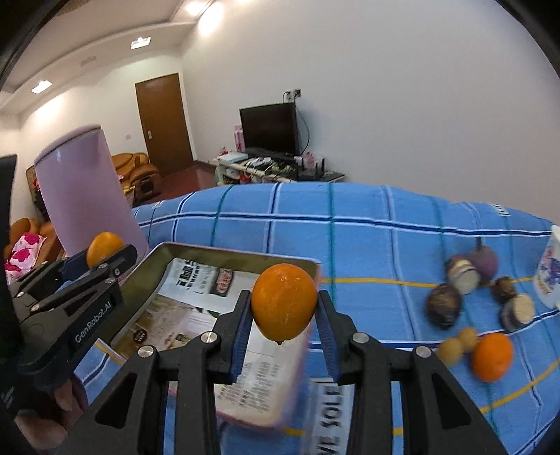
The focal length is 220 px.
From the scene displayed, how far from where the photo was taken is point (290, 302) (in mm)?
99

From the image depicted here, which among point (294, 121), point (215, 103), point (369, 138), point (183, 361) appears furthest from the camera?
point (215, 103)

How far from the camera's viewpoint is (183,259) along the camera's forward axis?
259 millimetres

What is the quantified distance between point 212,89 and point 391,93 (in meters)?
2.51

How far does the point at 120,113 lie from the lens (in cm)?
252.3

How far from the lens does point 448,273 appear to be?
0.20 metres

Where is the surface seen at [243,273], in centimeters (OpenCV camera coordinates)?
(-4.5, 3.6, 24.2)

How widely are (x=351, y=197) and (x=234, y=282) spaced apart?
18.6cm

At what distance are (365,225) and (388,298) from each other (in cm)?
9.8

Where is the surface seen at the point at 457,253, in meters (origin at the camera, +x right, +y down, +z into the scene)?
(0.235, 0.017, 0.220)

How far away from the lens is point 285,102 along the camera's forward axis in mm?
1521

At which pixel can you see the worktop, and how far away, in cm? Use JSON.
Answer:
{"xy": [349, 245], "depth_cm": 25.3}

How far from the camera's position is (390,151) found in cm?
113.4

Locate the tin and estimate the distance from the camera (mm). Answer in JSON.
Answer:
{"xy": [210, 251], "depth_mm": 234}

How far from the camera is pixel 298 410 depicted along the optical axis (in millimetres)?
127

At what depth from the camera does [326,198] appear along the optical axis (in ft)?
0.92

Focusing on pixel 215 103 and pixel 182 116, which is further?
pixel 182 116

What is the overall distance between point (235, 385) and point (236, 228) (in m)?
0.20
